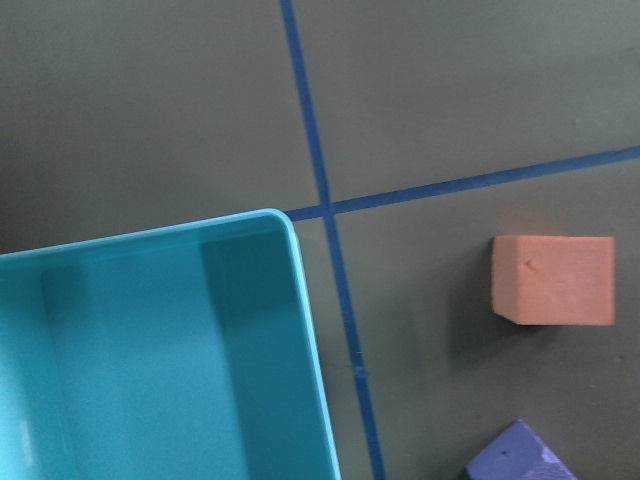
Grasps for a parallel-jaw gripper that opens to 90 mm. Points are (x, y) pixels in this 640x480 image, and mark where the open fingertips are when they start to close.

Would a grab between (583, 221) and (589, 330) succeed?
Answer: Yes

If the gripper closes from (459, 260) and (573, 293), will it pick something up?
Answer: No

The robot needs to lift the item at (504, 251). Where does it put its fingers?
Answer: [[517, 223], [537, 327]]

